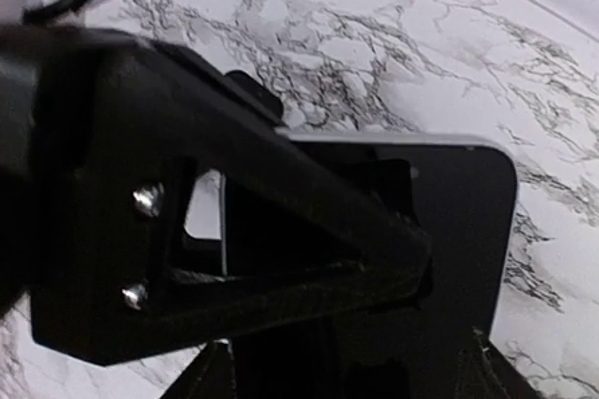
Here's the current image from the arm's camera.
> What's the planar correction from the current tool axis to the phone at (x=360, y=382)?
4 millimeters right, then 33 millimeters down
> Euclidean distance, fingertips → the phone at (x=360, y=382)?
around 37 millimeters
